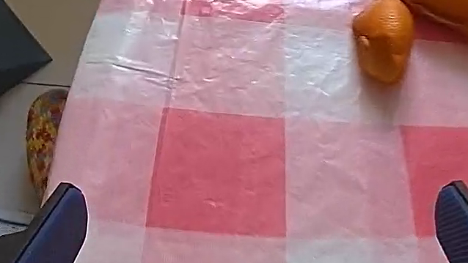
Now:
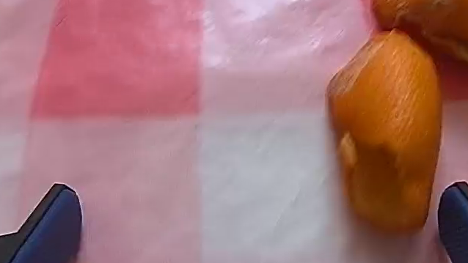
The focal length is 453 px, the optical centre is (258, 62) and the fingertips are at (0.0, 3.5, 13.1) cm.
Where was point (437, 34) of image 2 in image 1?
[414, 2]
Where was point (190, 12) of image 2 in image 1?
out of view
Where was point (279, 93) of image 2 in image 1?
[326, 19]
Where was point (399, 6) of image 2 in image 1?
out of view
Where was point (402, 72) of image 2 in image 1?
[393, 8]
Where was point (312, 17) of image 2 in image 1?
out of view
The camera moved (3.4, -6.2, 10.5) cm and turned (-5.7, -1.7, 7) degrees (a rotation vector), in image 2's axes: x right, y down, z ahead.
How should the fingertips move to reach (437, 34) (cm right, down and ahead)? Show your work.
Same point in image 1: (414, 2)
Lens distortion: too large to triangulate
Depth by eye ≈ 13.6 cm
Right of the camera ≈ 5.7 cm
Down from the camera ≈ -0.9 cm
From the fingertips = (right, down, depth) - fingertips = (5.7, -0.9, 13.6) - (0.0, 3.5, 13.1) = (5.7, -4.4, 0.5) cm
Between the fingers? no
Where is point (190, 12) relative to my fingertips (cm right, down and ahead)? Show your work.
Same point in image 1: out of view, so can't triangulate
Depth by eye ≈ 15.3 cm
Right of the camera = (x - centre x) * depth / focal length = (190 - 258) * 15.3 / 453 = -2.3 cm
Down from the camera = (y - centre y) * depth / focal length = (12 - 62) * 15.3 / 453 = -1.7 cm
From the fingertips = (right, down, depth) - fingertips = (-2.3, -1.7, 15.3) - (0.0, 3.5, 13.1) = (-2.3, -5.2, 2.2) cm
Between the fingers? no
